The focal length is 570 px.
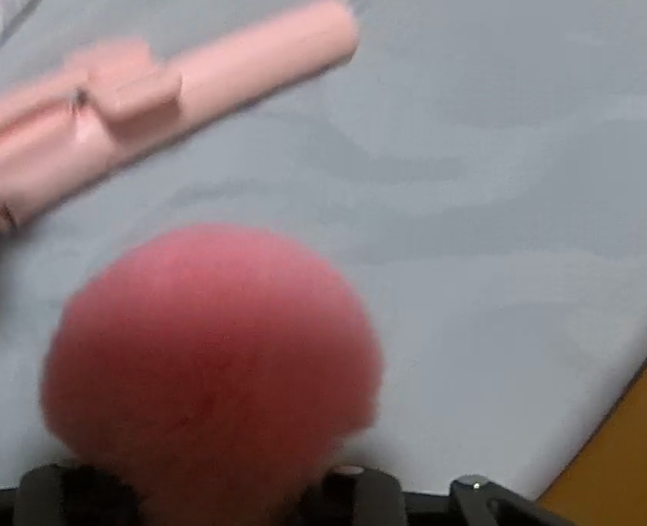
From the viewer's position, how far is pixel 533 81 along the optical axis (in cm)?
26.1

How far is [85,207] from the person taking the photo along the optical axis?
0.208m

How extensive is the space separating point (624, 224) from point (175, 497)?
0.786ft

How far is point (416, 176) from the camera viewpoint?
23.4 cm

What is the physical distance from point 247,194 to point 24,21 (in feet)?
0.454

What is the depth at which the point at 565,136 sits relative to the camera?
255 millimetres

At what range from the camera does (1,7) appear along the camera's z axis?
217 mm

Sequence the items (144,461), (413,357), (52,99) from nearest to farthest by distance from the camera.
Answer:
(144,461) < (52,99) < (413,357)

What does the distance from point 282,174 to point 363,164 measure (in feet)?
0.111

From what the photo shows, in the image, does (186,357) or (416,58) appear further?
(416,58)

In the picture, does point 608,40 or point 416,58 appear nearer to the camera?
point 416,58

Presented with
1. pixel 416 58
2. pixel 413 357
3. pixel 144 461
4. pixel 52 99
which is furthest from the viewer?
pixel 416 58

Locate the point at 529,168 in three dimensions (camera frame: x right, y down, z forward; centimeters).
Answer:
(9.3, -4.2, 24.5)

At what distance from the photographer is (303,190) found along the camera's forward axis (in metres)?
0.224

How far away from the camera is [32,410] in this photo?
184 mm

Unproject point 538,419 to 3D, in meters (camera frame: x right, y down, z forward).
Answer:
(0.088, 0.059, 0.213)

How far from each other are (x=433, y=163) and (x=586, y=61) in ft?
0.405

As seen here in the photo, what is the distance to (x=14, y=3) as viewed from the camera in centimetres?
22.2

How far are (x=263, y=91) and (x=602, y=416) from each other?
19.7 cm

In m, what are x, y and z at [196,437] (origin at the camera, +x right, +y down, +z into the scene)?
(-0.020, 0.028, 0.088)

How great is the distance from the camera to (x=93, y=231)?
206 millimetres

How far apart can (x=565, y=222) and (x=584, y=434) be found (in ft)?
0.296

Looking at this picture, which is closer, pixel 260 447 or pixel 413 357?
pixel 260 447
